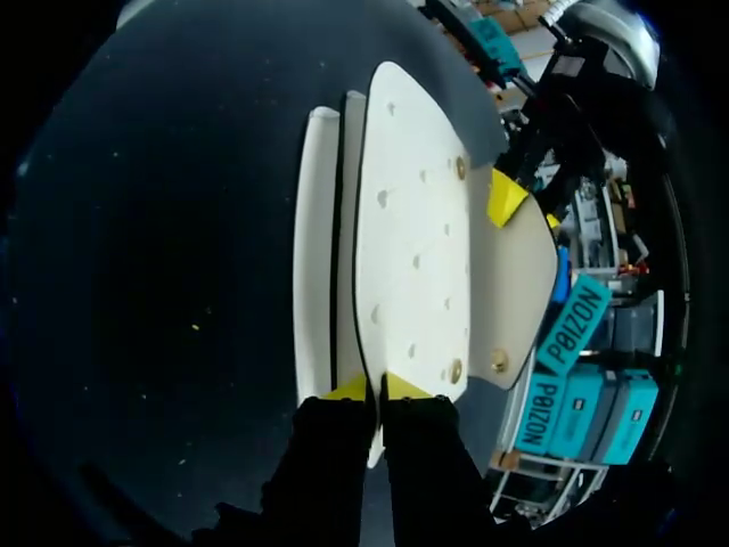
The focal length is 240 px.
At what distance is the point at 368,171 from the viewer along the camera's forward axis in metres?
0.09

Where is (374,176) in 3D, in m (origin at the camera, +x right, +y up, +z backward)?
(-0.001, 0.045, -0.095)

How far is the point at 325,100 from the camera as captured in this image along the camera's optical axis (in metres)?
0.13

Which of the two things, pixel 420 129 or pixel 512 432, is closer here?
pixel 420 129

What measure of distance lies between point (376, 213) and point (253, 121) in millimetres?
93

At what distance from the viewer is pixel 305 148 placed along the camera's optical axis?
0.12 meters

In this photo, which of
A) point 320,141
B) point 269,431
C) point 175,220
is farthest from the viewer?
point 320,141

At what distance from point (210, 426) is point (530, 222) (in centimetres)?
23.2

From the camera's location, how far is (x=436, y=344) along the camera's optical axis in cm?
14.4

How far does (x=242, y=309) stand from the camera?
10.3 cm

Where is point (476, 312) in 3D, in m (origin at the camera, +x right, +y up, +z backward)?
(0.080, -0.023, -0.181)

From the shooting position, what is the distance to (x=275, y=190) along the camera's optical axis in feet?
0.37

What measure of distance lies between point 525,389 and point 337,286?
2.958ft

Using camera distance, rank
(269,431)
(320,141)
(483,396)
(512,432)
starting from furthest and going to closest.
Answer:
(512,432), (483,396), (320,141), (269,431)

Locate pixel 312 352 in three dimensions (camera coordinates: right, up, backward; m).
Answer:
(-0.035, -0.038, -0.126)

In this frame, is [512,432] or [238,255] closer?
[238,255]

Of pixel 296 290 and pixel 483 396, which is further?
pixel 483 396

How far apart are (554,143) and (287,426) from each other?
0.822ft

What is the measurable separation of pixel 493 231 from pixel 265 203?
162mm

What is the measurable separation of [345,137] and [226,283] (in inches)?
4.37

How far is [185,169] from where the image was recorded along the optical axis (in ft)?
0.26

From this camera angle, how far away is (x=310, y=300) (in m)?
0.13

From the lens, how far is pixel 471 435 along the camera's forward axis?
0.30m
